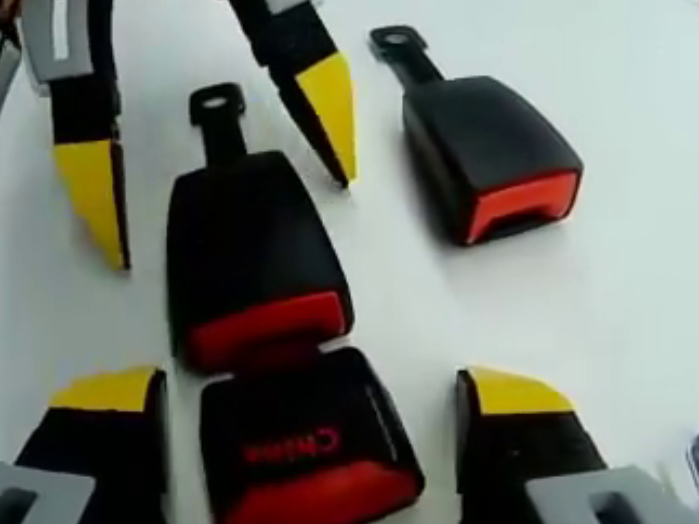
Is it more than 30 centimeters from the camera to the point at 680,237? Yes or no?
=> no
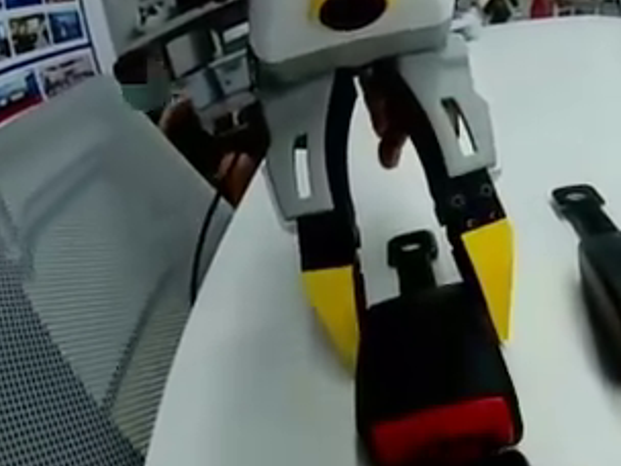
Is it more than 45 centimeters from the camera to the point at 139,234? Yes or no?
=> no
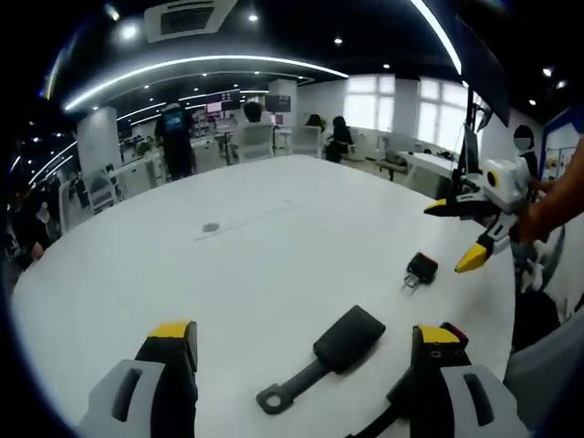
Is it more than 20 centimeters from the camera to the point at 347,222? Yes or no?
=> yes
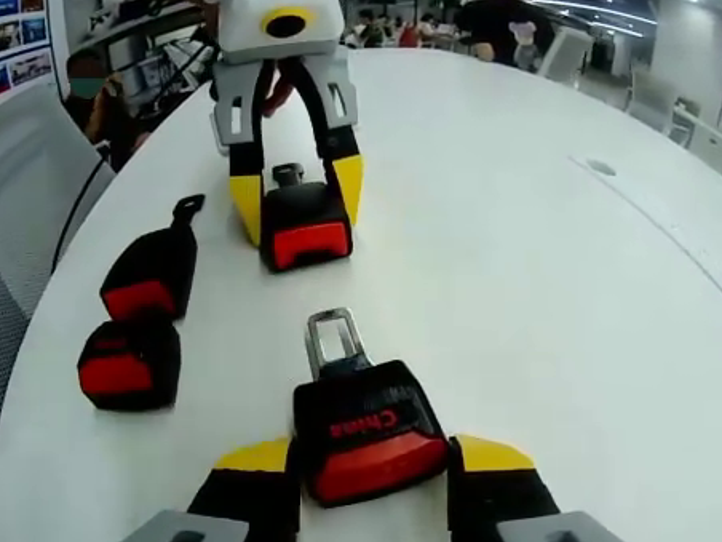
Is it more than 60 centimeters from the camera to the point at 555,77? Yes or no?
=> yes
